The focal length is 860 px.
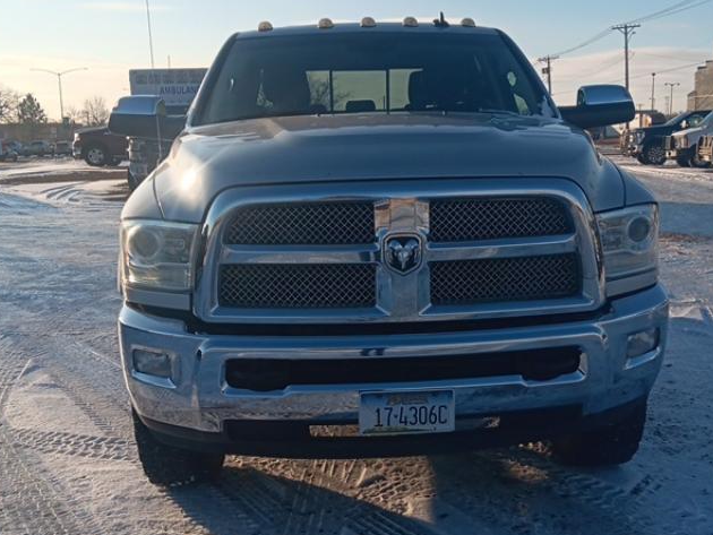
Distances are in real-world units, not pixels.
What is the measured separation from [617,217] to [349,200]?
104cm

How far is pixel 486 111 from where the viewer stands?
14.8ft

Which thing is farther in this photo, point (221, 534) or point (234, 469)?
point (234, 469)

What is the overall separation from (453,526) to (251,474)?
3.43 ft

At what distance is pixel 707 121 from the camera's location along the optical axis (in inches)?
1029

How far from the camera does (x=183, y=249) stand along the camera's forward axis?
3101 millimetres

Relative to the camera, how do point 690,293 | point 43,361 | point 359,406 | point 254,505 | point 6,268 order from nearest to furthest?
1. point 359,406
2. point 254,505
3. point 43,361
4. point 690,293
5. point 6,268

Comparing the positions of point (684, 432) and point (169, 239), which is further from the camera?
point (684, 432)

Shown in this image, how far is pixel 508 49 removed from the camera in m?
5.12

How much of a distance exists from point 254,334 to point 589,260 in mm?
1236

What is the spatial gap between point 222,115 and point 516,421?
96.8 inches

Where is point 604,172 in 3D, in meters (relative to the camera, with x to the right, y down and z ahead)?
(1.00, -0.38, 3.41)

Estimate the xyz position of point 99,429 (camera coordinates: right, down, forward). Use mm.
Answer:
(-1362, 858, 4547)

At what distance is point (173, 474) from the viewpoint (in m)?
3.64

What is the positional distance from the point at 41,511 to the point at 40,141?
72.0 m

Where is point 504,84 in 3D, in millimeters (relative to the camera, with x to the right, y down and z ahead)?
(835, -1034, 4846)

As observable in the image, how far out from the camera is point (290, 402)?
2941 millimetres

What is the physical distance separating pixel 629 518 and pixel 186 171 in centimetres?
223

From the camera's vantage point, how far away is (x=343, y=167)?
3.08m

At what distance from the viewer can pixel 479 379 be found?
2.95m

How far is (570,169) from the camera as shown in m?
3.21

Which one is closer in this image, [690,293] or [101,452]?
[101,452]

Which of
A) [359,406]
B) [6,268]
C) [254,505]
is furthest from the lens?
[6,268]
